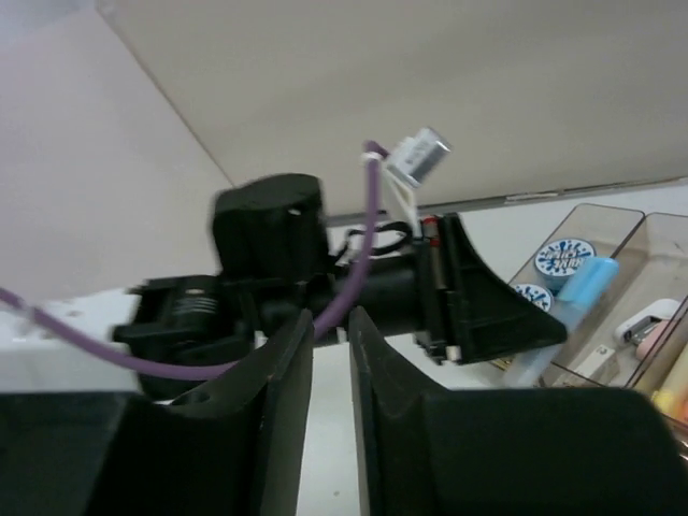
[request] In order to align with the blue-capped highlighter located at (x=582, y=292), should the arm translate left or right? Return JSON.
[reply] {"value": "right"}
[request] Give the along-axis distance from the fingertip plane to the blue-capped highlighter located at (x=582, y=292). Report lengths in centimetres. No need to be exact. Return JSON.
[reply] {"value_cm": 9}
